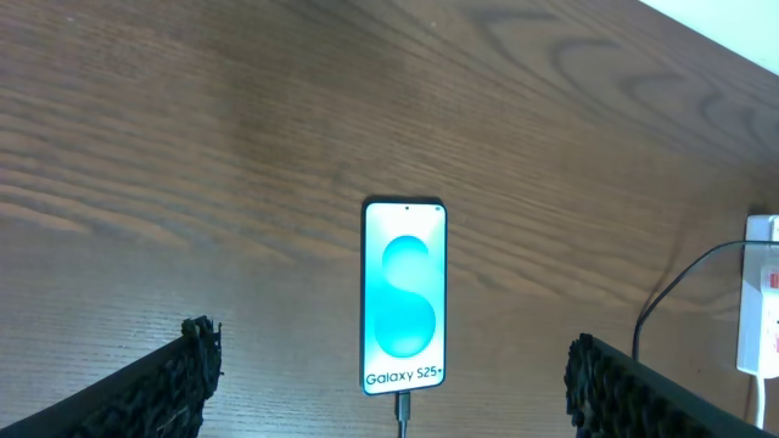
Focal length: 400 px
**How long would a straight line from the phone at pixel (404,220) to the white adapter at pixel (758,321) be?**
It comes to 49.8 centimetres.

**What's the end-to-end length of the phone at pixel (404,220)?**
Best guess, 16.1 centimetres.

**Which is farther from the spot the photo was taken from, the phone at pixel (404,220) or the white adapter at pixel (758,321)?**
The white adapter lies farther out.

